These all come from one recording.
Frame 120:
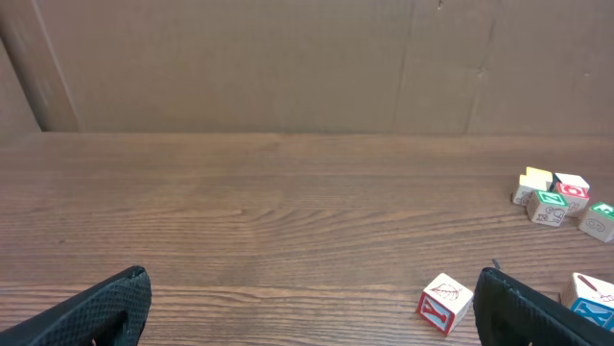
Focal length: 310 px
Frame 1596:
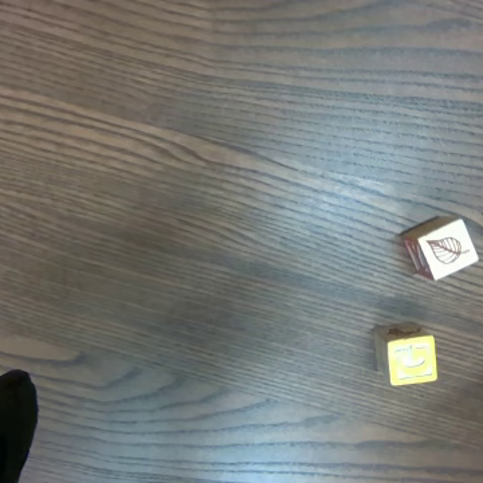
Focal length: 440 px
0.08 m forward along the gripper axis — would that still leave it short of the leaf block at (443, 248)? yes
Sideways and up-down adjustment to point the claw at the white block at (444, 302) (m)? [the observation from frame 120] right: 0.110 m; down: 0.130 m
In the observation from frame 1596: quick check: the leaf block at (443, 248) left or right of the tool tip right
